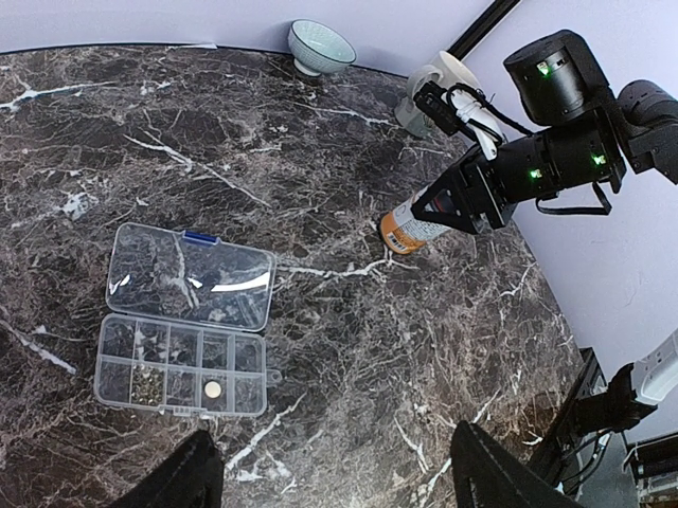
viewer distance to the spot at (123, 337) ... 24 cm
the organizer box at (177, 364) distance to camera ... 25 cm
depth at the lid at (191, 275) ... 29 cm
